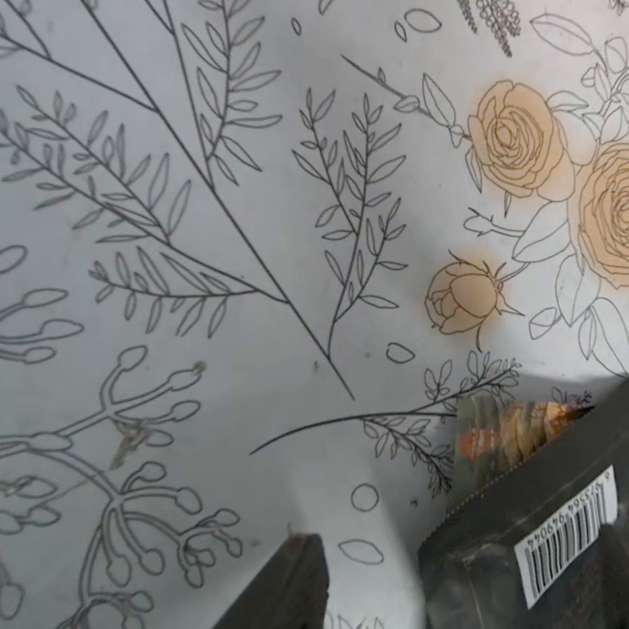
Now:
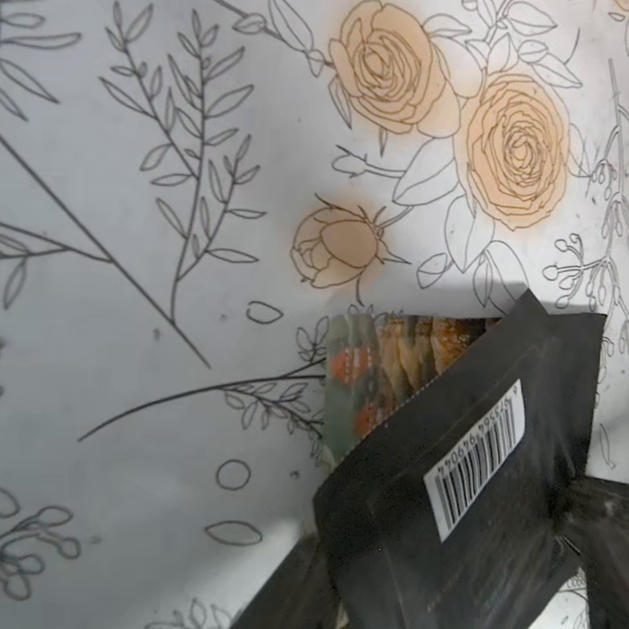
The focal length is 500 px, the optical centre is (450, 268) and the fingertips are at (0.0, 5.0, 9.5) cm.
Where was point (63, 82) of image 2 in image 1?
[266, 154]
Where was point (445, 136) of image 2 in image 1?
[560, 200]
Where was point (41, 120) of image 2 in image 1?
[247, 184]
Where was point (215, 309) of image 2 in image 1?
[362, 348]
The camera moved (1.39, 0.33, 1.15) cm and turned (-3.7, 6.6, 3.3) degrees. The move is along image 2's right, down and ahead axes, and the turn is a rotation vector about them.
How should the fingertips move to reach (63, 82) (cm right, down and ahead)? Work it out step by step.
In image 1: (266, 154)
Lens distortion: small
Without the rotation = (266, 154) rotated by (3.7, -6.6, -3.3) degrees = (186, 126)
Parallax in x = 186 − 63 = 123 px
Pixels from centre = 186 − 450 = -264 px
Depth = (focal length × move right − pixels from centre × move ahead) ÷ parallax = (500 × 1.39 − (-264) × 1.15) ÷ 123 = (695 − (-303.6)) ÷ 123 = 998.6 ÷ 123 = 8.1 cm
Right of the camera ≈ -6.3 cm
Down from the camera ≈ -2.8 cm
From the fingertips = (right, down, depth) − fingertips = (-6.3, -2.8, 8.1) − (0.0, 5.0, 9.5) = (-6.3, -7.8, -1.4) cm
Is that point where the fingertips would close? no
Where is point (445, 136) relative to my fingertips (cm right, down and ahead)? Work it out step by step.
In image 1: (560, 200)
Lens distortion: small
Without the rotation = (560, 200) rotated by (3.7, -6.6, -3.3) degrees = (497, 164)
Parallax in x = 497 − 445 = 52 px
Pixels from centre = 497 − 450 = 47 px
Depth = (focal length × move right − pixels from centre × move ahead) ÷ parallax = (500 × 1.39 − 47 × 1.15) ÷ 52 = (695 − 54.05) ÷ 52 = 640.95 ÷ 52 = 12.3 cm
Right of the camera ≈ -0.1 cm
Down from the camera ≈ -3.0 cm
From the fingertips = (right, down, depth) − fingertips = (-0.1, -3.0, 12.3) − (0.0, 5.0, 9.5) = (-0.1, -8.0, 2.8) cm
Is that point where the fingertips would close? no
